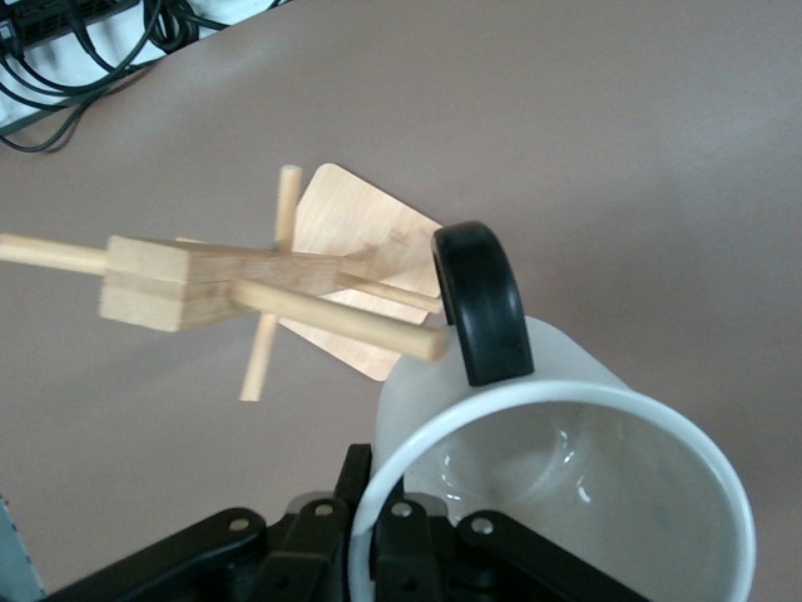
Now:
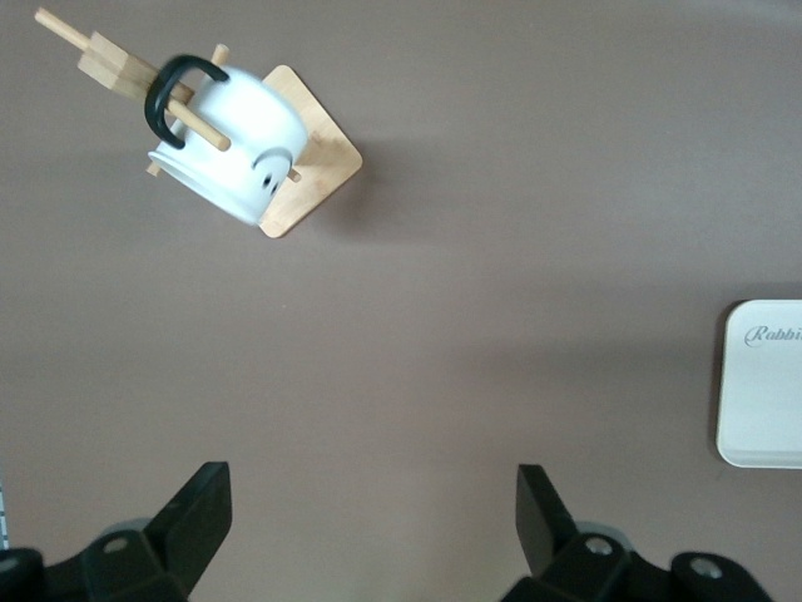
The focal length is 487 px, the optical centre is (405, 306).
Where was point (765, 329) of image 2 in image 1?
out of view
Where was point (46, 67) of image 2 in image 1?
[46, 273]
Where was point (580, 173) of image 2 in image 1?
[756, 154]
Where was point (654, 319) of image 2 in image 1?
out of view
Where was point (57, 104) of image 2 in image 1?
[69, 312]
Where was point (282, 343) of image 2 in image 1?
hidden
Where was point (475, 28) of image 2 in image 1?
[549, 28]
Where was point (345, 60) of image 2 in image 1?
[398, 130]
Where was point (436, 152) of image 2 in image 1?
[555, 197]
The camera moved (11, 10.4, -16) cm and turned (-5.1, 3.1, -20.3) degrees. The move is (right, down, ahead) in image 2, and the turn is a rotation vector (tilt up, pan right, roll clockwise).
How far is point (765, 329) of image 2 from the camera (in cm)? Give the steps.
In image 1: out of view, so can't triangulate
Depth ≈ 60.9 cm
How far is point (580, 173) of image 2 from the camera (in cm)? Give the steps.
In image 1: (756, 154)
Lens distortion: small
With the camera's turn undone = (756, 154) rotated by (5.1, -3.1, 20.3) degrees = (761, 239)
Shift in x = 761 − 580 = 181 px
Pixels from centre = 761 − 405 = 356 px
Depth = (focal length × move right − pixels from centre × move ahead) ÷ shift = (487 × 11 − 356 × (-16)) ÷ 181 = (5357 − (-5696)) ÷ 181 = 11053 ÷ 181 = 61.1 cm
